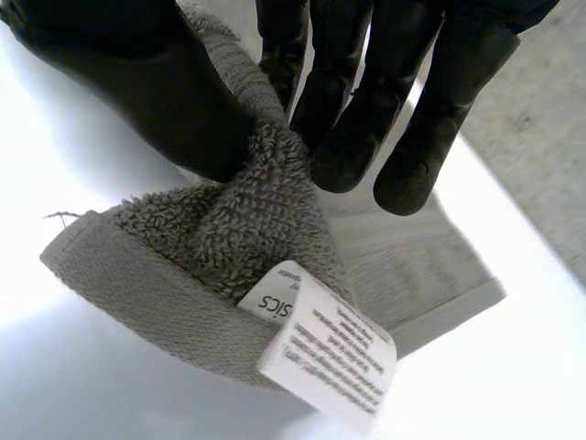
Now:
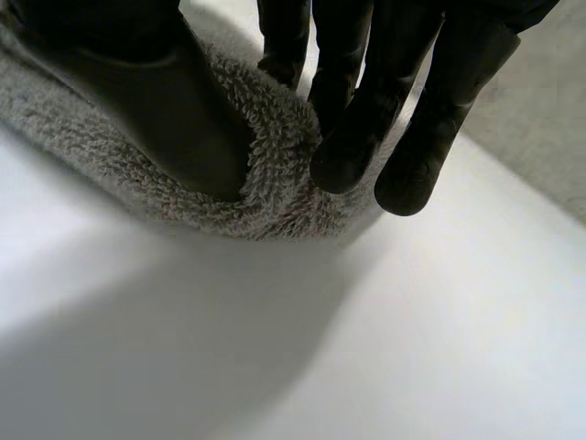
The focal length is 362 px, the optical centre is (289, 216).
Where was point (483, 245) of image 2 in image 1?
[505, 348]
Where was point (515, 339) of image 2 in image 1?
out of view
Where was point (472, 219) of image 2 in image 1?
[500, 314]
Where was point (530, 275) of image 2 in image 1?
[555, 391]
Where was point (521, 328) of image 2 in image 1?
out of view
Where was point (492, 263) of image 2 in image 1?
[510, 371]
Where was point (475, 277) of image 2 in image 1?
[485, 387]
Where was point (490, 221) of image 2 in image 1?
[521, 318]
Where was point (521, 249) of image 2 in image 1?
[552, 357]
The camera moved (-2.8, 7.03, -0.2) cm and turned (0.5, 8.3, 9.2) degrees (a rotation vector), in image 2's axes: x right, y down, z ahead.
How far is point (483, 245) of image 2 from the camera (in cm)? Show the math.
Match in image 1: (505, 348)
Lens distortion: small
With the camera's turn undone = (505, 348) rotated by (-0.5, -8.3, -9.2) degrees = (456, 312)
Disparity in y = 312 − 245 = 67 px
Pixels from centre = 312 − 216 = 96 px
Depth = (focal length × move down − pixels from centre × move ahead) / disparity = (362 × 7.03 − 96 × (-0.2)) / 67 = (2544.86 − (-19.2)) / 67 = 2564.06 / 67 = 38.3 cm
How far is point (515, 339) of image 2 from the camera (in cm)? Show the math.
Match in image 1: out of view, so can't triangulate
Estimated depth ≈ 30.7 cm
